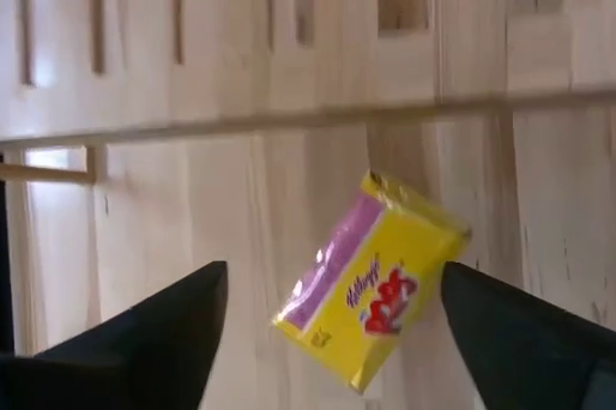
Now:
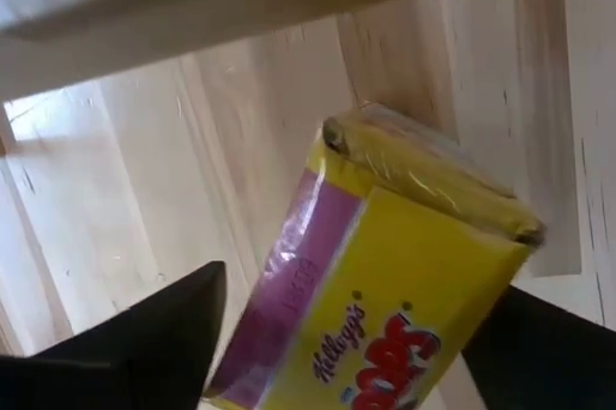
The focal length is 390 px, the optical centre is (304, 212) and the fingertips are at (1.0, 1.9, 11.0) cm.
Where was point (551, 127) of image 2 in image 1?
[505, 219]
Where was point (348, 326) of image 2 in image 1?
[370, 273]
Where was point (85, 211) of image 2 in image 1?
[146, 236]
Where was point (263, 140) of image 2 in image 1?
[299, 201]
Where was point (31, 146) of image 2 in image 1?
[118, 181]
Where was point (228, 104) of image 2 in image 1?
[280, 174]
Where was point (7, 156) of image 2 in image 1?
[96, 185]
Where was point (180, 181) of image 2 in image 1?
[230, 222]
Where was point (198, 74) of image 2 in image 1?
[262, 152]
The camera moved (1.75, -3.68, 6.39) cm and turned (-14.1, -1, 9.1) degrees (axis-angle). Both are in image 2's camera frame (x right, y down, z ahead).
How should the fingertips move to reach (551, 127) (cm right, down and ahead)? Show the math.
In image 1: (505, 219)
Lens distortion: small
With the camera's turn undone = (505, 219) rotated by (14.1, 1, -9.1) degrees = (512, 87)
Disparity in y = 87 - 127 = -40 px
Pixels from centre = 87 - 212 = -125 px
Depth = (focal length * move down - pixels from centre * move ahead) / disparity = (390 * (-3.68) - (-125) * 6.39) / (-40) = (-1435.2 - (-798.75)) / (-40) = -636.45 / (-40) = 15.9 cm
Right of the camera: about 10.2 cm
Down from the camera: about -3.5 cm
From the fingertips = (right, down, depth) - fingertips = (10.2, -3.5, 15.9) - (1.0, 1.9, 11.0) = (9.2, -5.4, 4.9) cm
Would the fingertips close on that exact spot? no
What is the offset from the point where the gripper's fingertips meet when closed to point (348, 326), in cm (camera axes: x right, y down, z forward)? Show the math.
In image 1: (370, 273)
Lens distortion: small
With the camera's turn undone = (370, 273) rotated by (14.1, 1, -9.1) degrees = (378, 165)
Disparity in y = 165 - 326 = -161 px
Pixels from centre = 165 - 212 = -47 px
Depth = (focal length * move down - pixels from centre * move ahead) / disparity = (390 * (-3.68) - (-47) * 6.39) / (-161) = (-1435.2 - (-300.33)) / (-161) = -1134.87 / (-161) = 7.0 cm
Right of the camera = (x - centre x) * depth / focal length = (348 - 304) * 7.0 / 390 = 0.8 cm
Down from the camera = (y - centre y) * depth / focal length = (326 - 212) * 7.0 / 390 = 2.0 cm
From the fingertips = (right, down, depth) - fingertips = (0.8, 2.0, 7.0) - (1.0, 1.9, 11.0) = (-0.2, 0.1, -4.0) cm
Would the fingertips close on that exact spot? maybe
